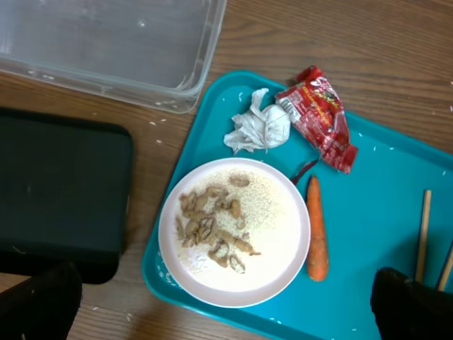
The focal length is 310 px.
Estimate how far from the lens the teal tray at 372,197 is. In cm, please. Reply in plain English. It's roughly 40.2 cm from the lens.
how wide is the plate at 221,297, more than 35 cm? No
